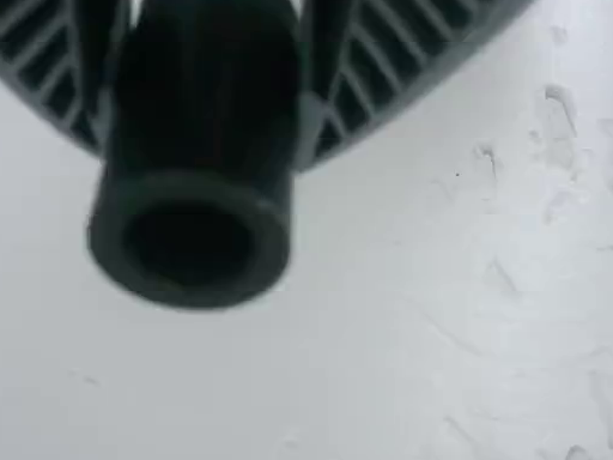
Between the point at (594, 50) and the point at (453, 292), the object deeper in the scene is the point at (453, 292).
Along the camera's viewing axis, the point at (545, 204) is 8.1 inches out.
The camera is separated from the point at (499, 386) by 9.1 inches.
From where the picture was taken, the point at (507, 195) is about 8.1 inches away.
